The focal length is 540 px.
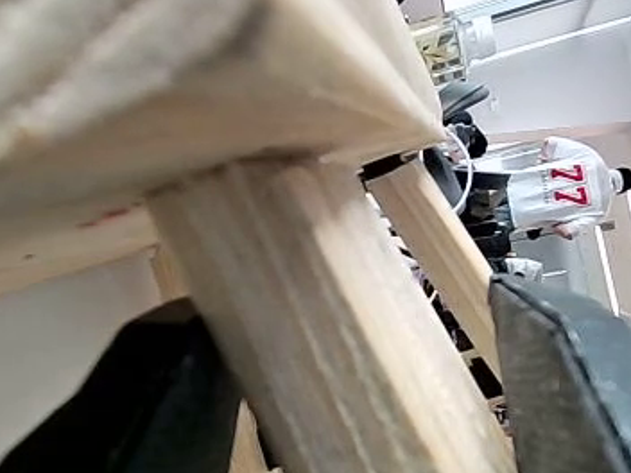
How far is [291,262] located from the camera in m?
0.073

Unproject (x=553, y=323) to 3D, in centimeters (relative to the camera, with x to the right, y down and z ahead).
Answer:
(3.3, 1.2, 7.2)

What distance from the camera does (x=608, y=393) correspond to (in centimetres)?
5.9

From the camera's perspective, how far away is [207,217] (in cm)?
7.6

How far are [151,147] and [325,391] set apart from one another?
0.122 feet

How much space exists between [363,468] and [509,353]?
1.23 inches

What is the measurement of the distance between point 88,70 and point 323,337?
0.041 m

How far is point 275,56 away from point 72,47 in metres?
0.017

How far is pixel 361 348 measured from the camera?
0.233ft

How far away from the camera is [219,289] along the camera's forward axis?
7.6 cm

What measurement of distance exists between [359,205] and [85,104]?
50 millimetres

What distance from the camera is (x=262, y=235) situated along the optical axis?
7.4 cm

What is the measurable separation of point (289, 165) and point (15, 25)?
3.6 cm

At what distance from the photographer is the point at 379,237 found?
92mm

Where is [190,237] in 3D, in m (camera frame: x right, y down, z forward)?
(-0.017, 0.000, 0.077)

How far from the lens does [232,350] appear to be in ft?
0.250

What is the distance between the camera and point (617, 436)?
0.054m

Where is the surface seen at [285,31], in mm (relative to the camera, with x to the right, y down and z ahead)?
(-2, -18, 49)
